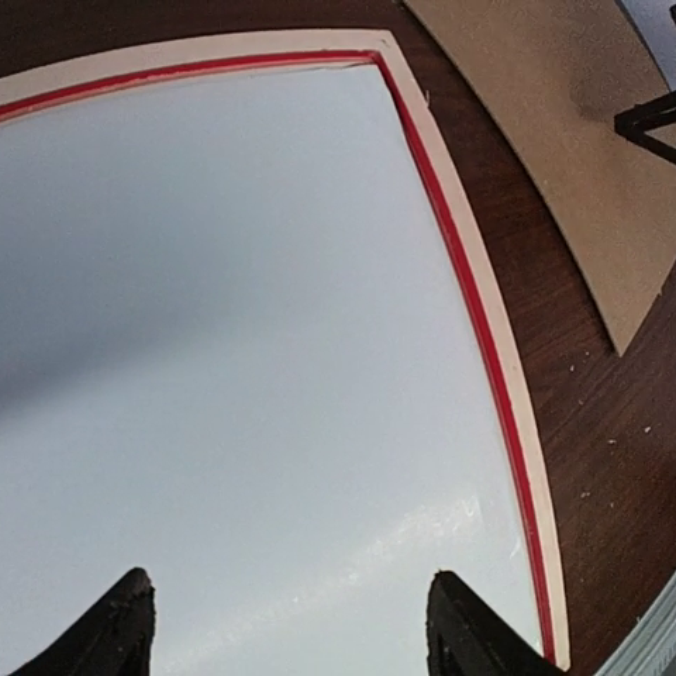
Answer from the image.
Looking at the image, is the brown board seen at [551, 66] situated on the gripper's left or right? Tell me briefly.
Going by the photo, right.
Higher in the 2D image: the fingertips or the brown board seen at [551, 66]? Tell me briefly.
In the 2D image, the brown board seen at [551, 66] appears higher than the fingertips.
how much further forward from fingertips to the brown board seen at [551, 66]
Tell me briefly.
Something like 315 mm.
